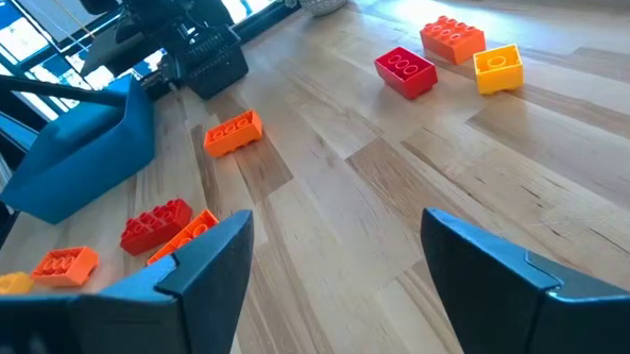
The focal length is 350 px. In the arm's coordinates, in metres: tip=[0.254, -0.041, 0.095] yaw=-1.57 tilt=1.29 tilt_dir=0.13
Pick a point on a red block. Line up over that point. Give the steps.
Red block: pixel (406, 70)
Spot straight below the gripper: below the picture
Error right in the picture ≈ 0.052 m
Error up in the picture ≈ 0.233 m
Picture right, in the arm's axes = (cos(yaw), sin(yaw)) = (cos(-1.57), sin(-1.57)) = (0.001, -1.000)
Picture up, in the arm's axes = (-sin(yaw), cos(yaw)) = (1.000, 0.001)
Move = error right × picture right + error up × picture up = 0.052 × (0.001, -1.000) + 0.233 × (1.000, 0.001) = (0.233, -0.052) m
New position = tip + move = (0.254, -0.041) + (0.233, -0.052) = (0.487, -0.093) m
Distance to move = √(0.233² + (-0.052)²) = 0.239 m
Lined up before moving (within 0.02 m)? 0.239 ≥ 0.02, so no
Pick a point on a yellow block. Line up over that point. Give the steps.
Yellow block: pixel (498, 66)
Spot straight below the gripper: below the picture
Error right in the picture ≈ 0.115 m
Error up in the picture ≈ 0.184 m
Picture right, in the arm's axes = (cos(yaw), sin(yaw)) = (cos(-1.57), sin(-1.57)) = (0.001, -1.000)
Picture up, in the arm's axes = (-sin(yaw), cos(yaw)) = (1.000, 0.001)
Move = error right × picture right + error up × picture up = 0.115 × (0.001, -1.000) + 0.184 × (1.000, 0.001) = (0.184, -0.115) m
New position = tip + move = (0.254, -0.041) + (0.184, -0.115) = (0.438, -0.156) m
Distance to move = √(0.184² + (-0.115)²) = 0.217 m
Lined up before moving (within 0.02 m)? 0.217 ≥ 0.02, so no
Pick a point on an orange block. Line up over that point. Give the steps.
Orange block: pixel (452, 38)
Spot straight below the gripper: below the picture
Error right in the picture ≈ 0.104 m
Error up in the picture ≈ 0.260 m
Picture right, in the arm's axes = (cos(yaw), sin(yaw)) = (cos(-1.57), sin(-1.57)) = (0.001, -1.000)
Picture up, in the arm's axes = (-sin(yaw), cos(yaw)) = (1.000, 0.001)
Move = error right × picture right + error up × picture up = 0.104 × (0.001, -1.000) + 0.260 × (1.000, 0.001) = (0.260, -0.104) m
New position = tip + move = (0.254, -0.041) + (0.260, -0.104) = (0.514, -0.145) m
Distance to move = √(0.260² + (-0.104)²) = 0.280 m
Lined up before moving (within 0.02 m)? 0.280 ≥ 0.02, so no
